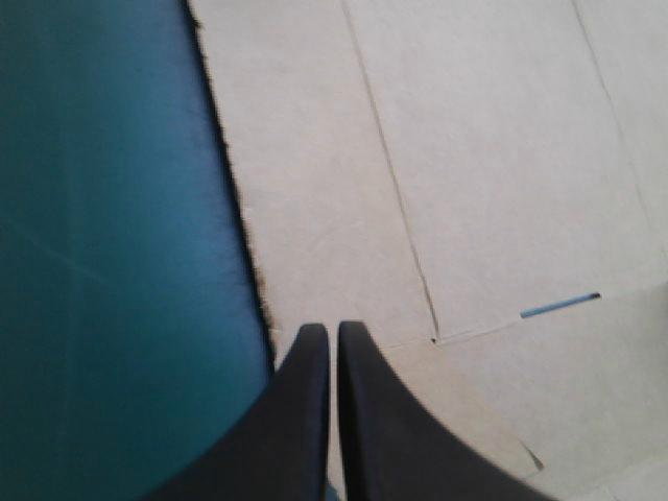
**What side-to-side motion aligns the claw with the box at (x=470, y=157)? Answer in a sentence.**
The sideways correction needed to align the end effector with the box at (x=470, y=157) is 92mm right.

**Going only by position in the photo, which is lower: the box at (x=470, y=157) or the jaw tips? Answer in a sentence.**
The jaw tips are lower in the photo.

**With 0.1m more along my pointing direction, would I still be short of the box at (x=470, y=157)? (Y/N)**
Y.

